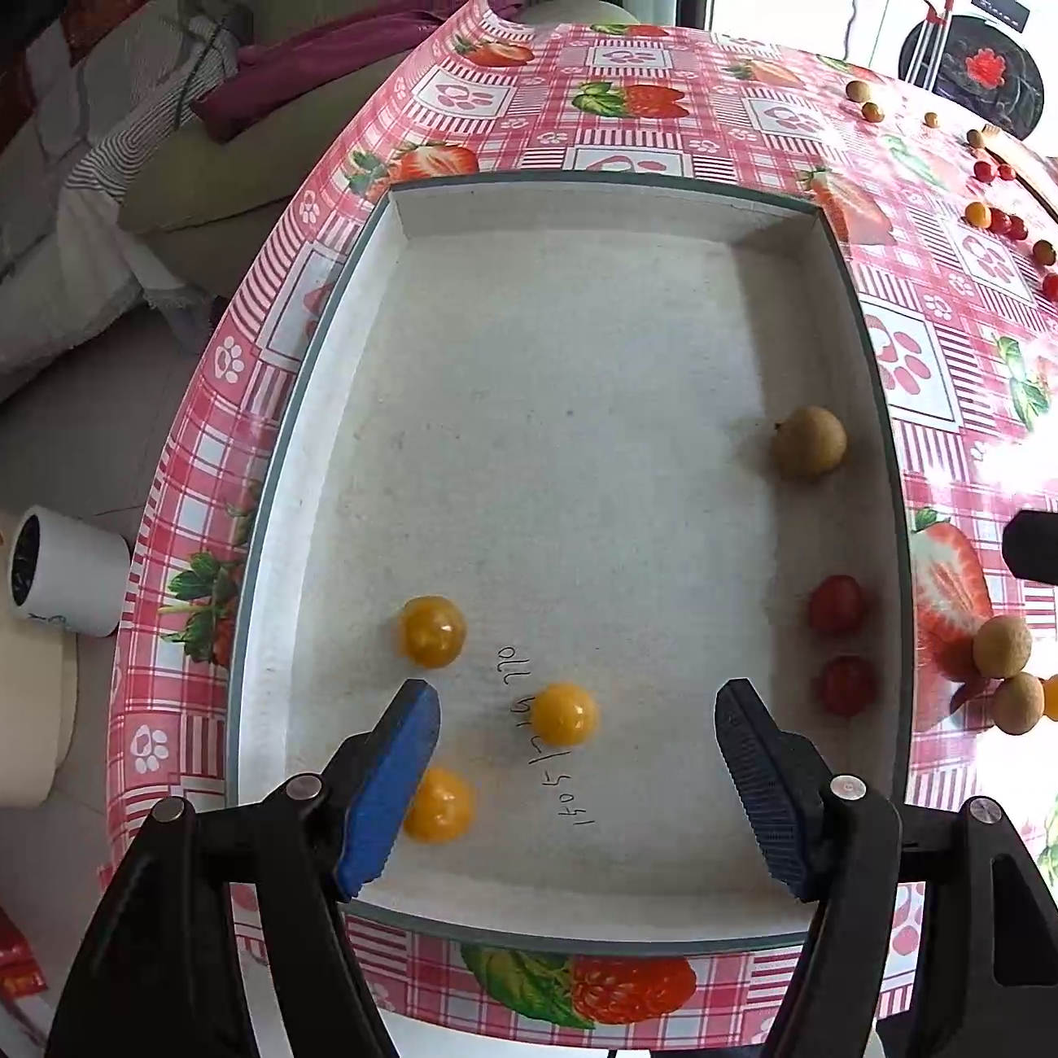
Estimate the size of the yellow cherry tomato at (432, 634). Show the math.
Physical span ~ 2.2 cm
Endpoints: (432, 596), (432, 667)
Span in the image = 667 - 596 = 71 px
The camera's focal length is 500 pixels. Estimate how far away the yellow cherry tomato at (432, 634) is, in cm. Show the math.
Depth = focal length * physical span / span in the image = 500 * 2.2 / 71 = 15.5 cm
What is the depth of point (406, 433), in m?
0.181
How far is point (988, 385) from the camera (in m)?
0.183
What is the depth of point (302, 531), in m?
0.165
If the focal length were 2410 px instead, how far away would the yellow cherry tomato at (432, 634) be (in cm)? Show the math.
Depth = focal length * physical span / span in the image = 2410 * 2.2 / 71 = 74.7 cm
